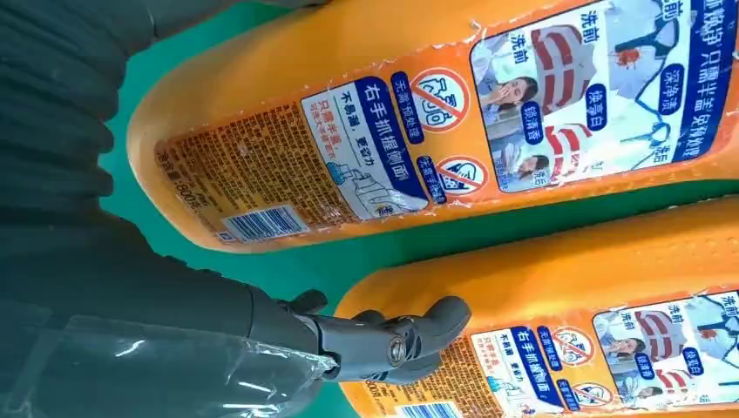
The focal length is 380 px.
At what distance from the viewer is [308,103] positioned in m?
0.103

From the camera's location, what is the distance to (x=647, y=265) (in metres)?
0.117

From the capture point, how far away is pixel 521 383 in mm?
140

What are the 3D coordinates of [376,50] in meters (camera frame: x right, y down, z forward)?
(0.002, -0.040, 0.093)

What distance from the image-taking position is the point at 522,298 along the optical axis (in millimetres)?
130

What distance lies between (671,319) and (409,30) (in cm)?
11.6

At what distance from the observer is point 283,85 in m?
0.104

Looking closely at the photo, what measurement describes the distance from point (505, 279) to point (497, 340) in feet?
0.072

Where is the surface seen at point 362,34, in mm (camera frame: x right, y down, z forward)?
(-2, -44, 94)

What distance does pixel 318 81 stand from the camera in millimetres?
100

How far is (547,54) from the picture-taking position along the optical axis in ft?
0.277

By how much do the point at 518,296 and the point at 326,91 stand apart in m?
0.094

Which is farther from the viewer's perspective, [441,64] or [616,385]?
[616,385]

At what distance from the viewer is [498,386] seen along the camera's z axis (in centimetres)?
14.3

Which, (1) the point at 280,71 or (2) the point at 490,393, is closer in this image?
(1) the point at 280,71

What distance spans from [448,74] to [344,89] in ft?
0.088
